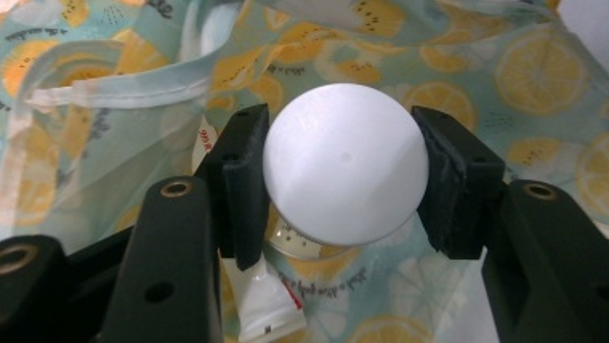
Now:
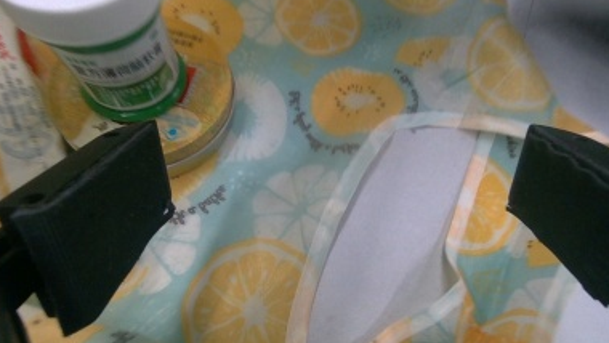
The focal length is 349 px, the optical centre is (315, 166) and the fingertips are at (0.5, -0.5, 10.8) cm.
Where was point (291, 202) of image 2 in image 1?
[419, 287]
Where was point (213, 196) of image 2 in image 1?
[357, 275]
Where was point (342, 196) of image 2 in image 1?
[465, 292]
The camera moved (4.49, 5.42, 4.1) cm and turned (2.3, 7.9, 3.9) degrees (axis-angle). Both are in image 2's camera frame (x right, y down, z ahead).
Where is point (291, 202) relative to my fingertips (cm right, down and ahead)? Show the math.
Same point in image 1: (419, 287)
Lens distortion: small
Corrected for the turn = (419, 287) rotated by (-2.3, -7.9, -3.9) degrees = (378, 293)
Parallax in y = 293 - 202 = 91 px
Pixels from centre = 293 - 166 = 127 px
Depth = (focal length × move down - pixels from centre × move ahead) / parallax = (349 × 5.42 - 127 × 4.1) / 91 = (1891.58 - 520.7) / 91 = 1370.88 / 91 = 15.1 cm
Right of the camera = (x - centre x) × depth / focal length = (291 - 315) × 15.1 / 349 = -1.0 cm
Down from the camera = (y - centre y) × depth / focal length = (202 - 166) × 15.1 / 349 = 1.6 cm
Offset = (right, down, depth) - fingertips = (-1.0, 1.6, 15.1) - (0.5, -0.5, 10.8) = (-1.5, 2.1, 4.3) cm
Between the fingers? no
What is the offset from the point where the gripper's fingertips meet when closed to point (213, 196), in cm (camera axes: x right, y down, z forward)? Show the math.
Same point in image 1: (357, 275)
Lens distortion: small
Corrected for the turn = (357, 275) rotated by (-2.3, -7.9, -3.9) degrees = (317, 288)
Parallax in x = 317 - 213 = 104 px
Pixels from centre = 317 - 315 = 2 px
Depth = (focal length × move right - pixels from centre × move ahead) / parallax = (349 × 4.49 - 2 × 4.1) / 104 = (1567.01 - 8.2) / 104 = 1558.81 / 104 = 15.0 cm
Right of the camera = (x - centre x) × depth / focal length = (213 - 315) × 15.0 / 349 = -4.4 cm
Down from the camera = (y - centre y) × depth / focal length = (196 - 166) × 15.0 / 349 = 1.3 cm
Offset = (right, down, depth) - fingertips = (-4.4, 1.3, 15.0) - (0.5, -0.5, 10.8) = (-4.9, 1.8, 4.2) cm
Between the fingers? no
